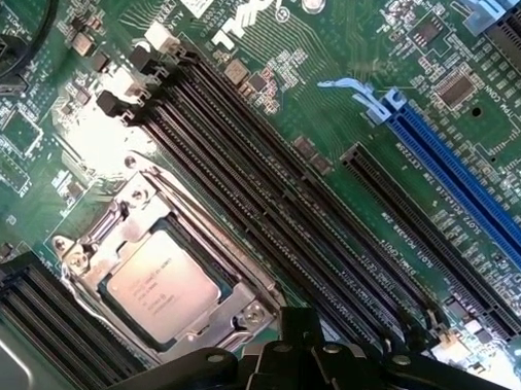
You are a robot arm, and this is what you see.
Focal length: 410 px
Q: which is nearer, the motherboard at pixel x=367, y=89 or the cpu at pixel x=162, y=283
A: Depth-wise, of the motherboard at pixel x=367, y=89 and the cpu at pixel x=162, y=283, the nearer is the motherboard.
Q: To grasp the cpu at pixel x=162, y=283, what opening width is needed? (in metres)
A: To grasp the cpu at pixel x=162, y=283, the gripper must open about 0.039m.
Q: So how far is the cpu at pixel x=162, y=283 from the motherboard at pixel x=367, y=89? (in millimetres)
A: The real-world distance between the cpu at pixel x=162, y=283 and the motherboard at pixel x=367, y=89 is approximately 111mm.
